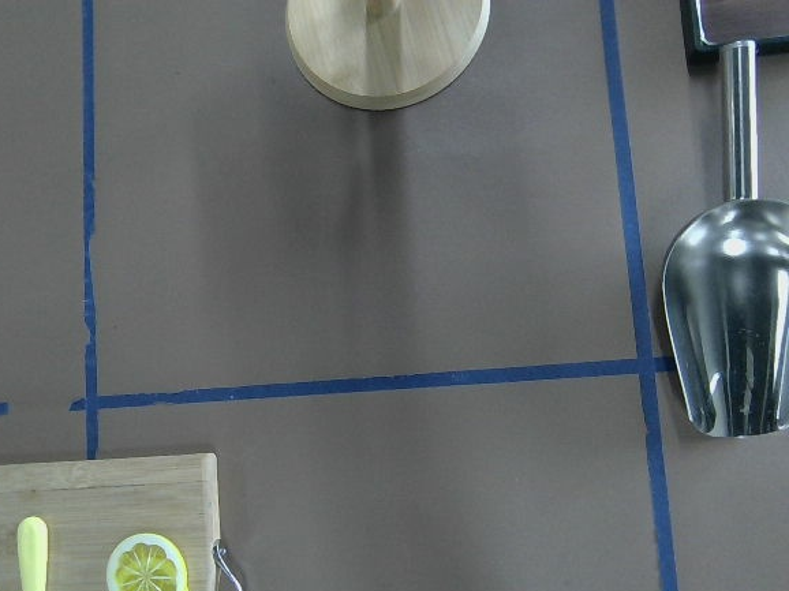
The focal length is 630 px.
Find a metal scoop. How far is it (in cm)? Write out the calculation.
Position in the image: (726, 265)
Edge pixels: (725, 45), (725, 436)
Span in the image = 436 - 45 = 391 px
Actual span ≈ 23.8 cm
Depth = focal length × actual span / span in the image = 630 × 23.8 / 391 = 38.3 cm
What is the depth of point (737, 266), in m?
0.381
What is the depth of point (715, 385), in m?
0.392
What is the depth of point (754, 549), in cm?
39.8
